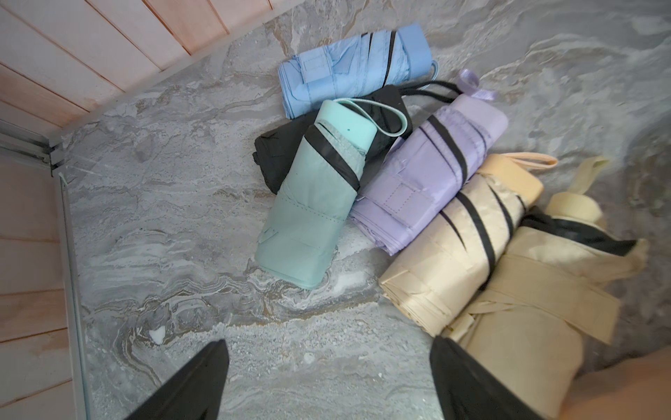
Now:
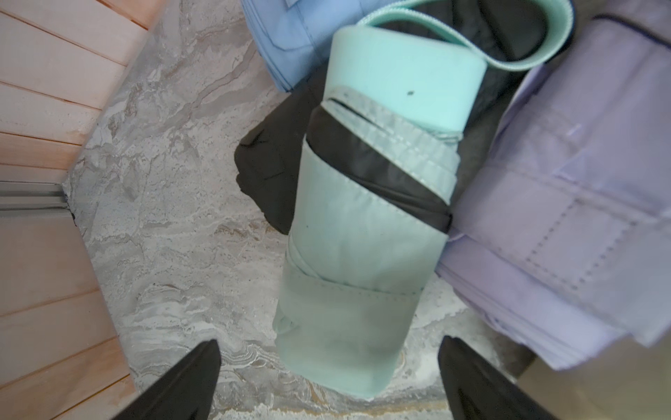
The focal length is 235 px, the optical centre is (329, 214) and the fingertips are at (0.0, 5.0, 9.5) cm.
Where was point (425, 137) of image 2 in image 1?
[352, 147]
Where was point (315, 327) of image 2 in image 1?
[287, 233]
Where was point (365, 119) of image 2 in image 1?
[330, 133]
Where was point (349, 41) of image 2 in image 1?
[329, 105]
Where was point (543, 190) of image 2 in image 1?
[392, 179]
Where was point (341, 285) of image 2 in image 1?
[306, 207]
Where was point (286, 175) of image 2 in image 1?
[285, 157]
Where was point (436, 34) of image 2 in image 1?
[363, 114]
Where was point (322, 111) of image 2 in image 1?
[313, 126]
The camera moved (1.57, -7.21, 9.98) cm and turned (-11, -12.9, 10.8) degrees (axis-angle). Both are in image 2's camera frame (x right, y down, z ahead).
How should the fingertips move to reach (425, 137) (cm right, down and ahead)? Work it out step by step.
In image 1: (352, 147)
Lens distortion: small, but non-square pixels can throw off triangulation
Depth ~ 7.7 cm
Right of the camera = (x - centre x) * depth / focal length = (425 - 329) * 7.7 / 235 = 3.1 cm
Down from the camera = (y - centre y) * depth / focal length = (137 - 214) * 7.7 / 235 = -2.5 cm
Offset = (right, down, depth) - fingertips = (3.1, -2.5, 7.7) - (0.0, 5.0, 9.5) = (3.1, -7.5, -1.8) cm
Between the fingers? no
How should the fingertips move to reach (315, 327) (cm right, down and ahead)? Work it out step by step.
In image 1: (287, 233)
Lens distortion: small
Corrected for the turn = (287, 233) rotated by (11, 12.9, -10.8) degrees = (340, 190)
Disparity in y = 190 - 327 = -137 px
Pixels from centre = 190 - 214 = -24 px
Depth = (focal length * move down - pixels from centre * move ahead) / disparity = (235 * (-7.21) - (-24) * 9.98) / (-137) = (-1694.35 - (-239.52)) / (-137) = -1454.83 / (-137) = 10.6 cm
Right of the camera ~ -0.6 cm
Down from the camera ~ 4.8 cm
Offset = (right, down, depth) - fingertips = (-0.6, 4.8, 10.6) - (0.0, 5.0, 9.5) = (-0.6, -0.2, 1.1) cm
Between the fingers? maybe
